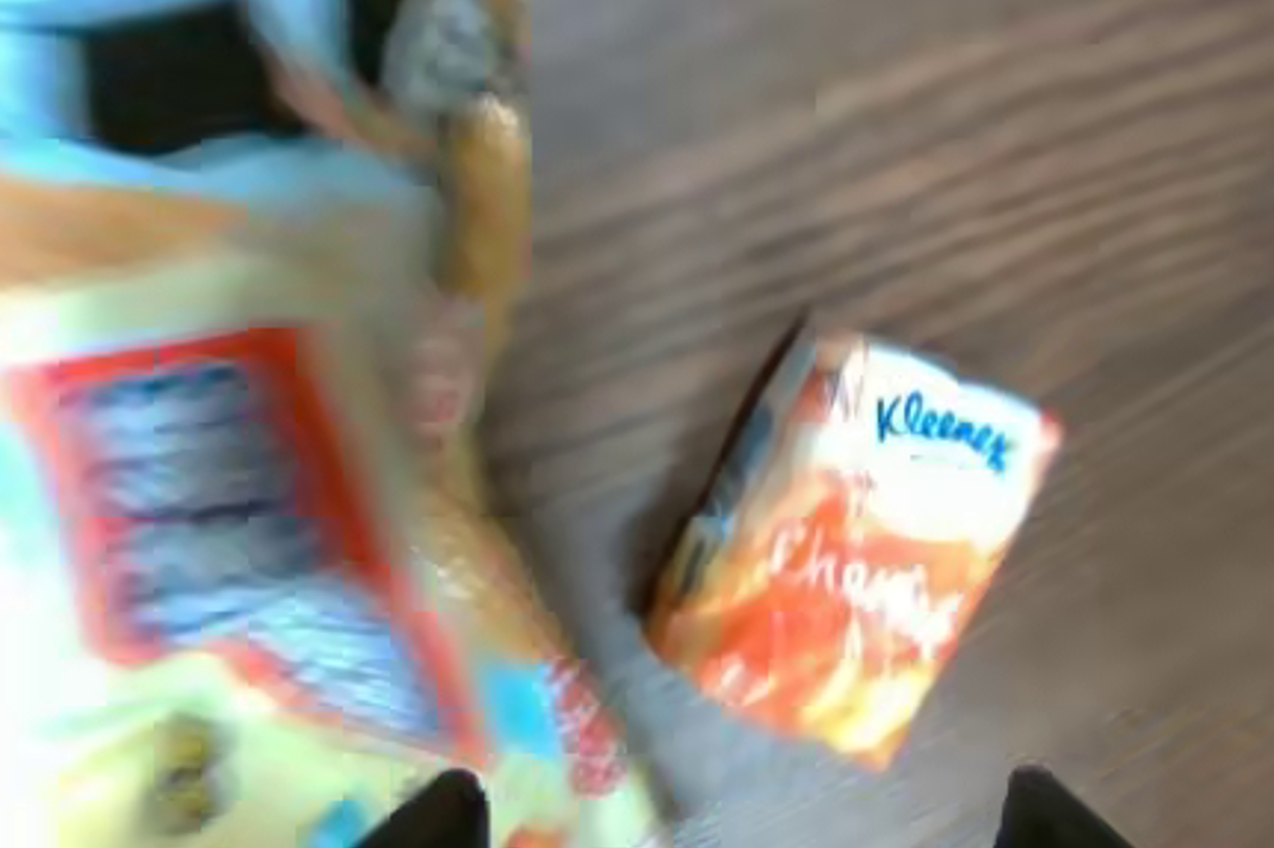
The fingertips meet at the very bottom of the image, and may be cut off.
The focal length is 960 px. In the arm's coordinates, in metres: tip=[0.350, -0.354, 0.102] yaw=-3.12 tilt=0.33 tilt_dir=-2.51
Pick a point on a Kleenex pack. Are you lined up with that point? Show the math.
Kleenex pack: pixel (855, 542)
Where the gripper would land: (586, 524)
Gap right in the picture ≈ 0.044 m
Gap up in the picture ≈ 0.003 m
Picture right, in the arm's axes = (cos(yaw), sin(yaw)) = (cos(-3.12), sin(-3.12)) = (-1.000, -0.022)
Picture up, in the arm's axes = (-sin(yaw), cos(yaw)) = (0.022, -1.000)
Move = gap right · picture right + gap up · picture up = 0.044 · (-1.000, -0.022) + 0.003 · (0.022, -1.000) = (-0.044, -0.004) m
Target = tip + move = (0.350, -0.354) + (-0.044, -0.004) = (0.306, -0.358) m
Distance to move = √((-0.044)² + (-0.004)²) = 0.044 m
Lined up (within 0.02 m)? 0.044 ≥ 0.02, so no
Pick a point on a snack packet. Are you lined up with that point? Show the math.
Snack packet: pixel (220, 568)
Where the gripper would land: (586, 524)
Gap right in the picture ≈ -0.051 m
Gap up in the picture ≈ 0.018 m (measured in the arm's xy plane; from this camera angle, the point appears below the landing spot)
Picture right, in the arm's axes = (cos(yaw), sin(yaw)) = (cos(-3.12), sin(-3.12)) = (-1.000, -0.022)
Picture up, in the arm's axes = (-sin(yaw), cos(yaw)) = (0.022, -1.000)
Move = gap right · picture right + gap up · picture up = -0.051 · (-1.000, -0.022) + 0.018 · (0.022, -1.000) = (0.051, -0.017) m
Target = tip + move = (0.350, -0.354) + (0.051, -0.017) = (0.401, -0.371) m
Distance to move = √(0.051² + (-0.017)²) = 0.054 m
Lined up (within 0.02 m)? 0.054 ≥ 0.02, so no
